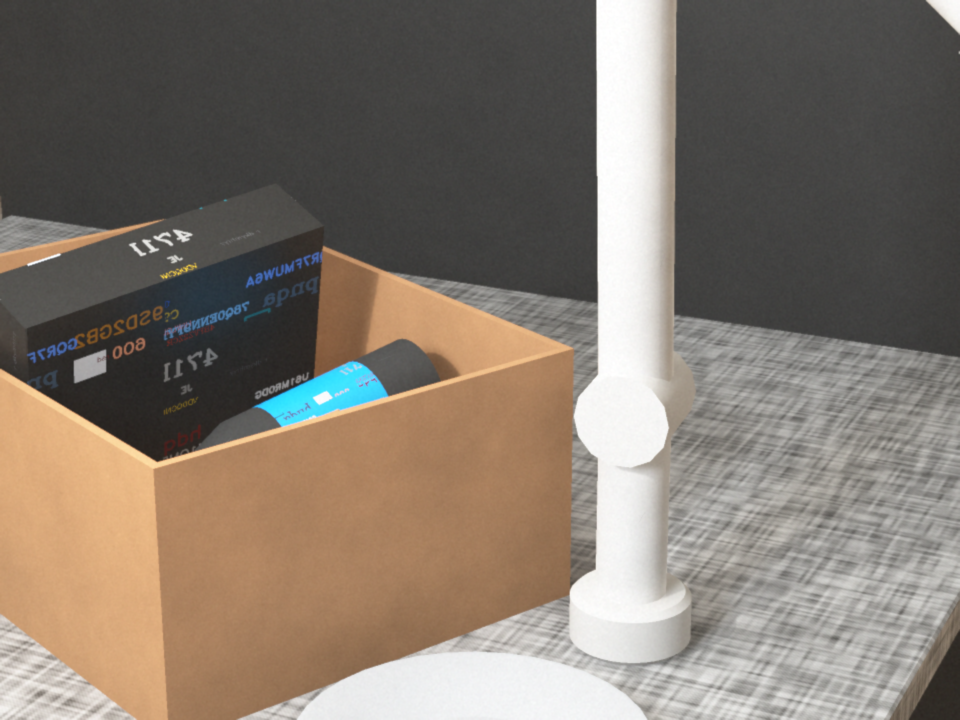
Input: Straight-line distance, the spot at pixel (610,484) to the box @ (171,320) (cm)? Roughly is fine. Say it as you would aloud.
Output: thirty centimetres
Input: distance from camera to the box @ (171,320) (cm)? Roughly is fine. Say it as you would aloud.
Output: one hundred thirty-four centimetres
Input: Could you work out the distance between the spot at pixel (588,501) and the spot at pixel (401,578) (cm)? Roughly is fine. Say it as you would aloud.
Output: twenty-seven centimetres
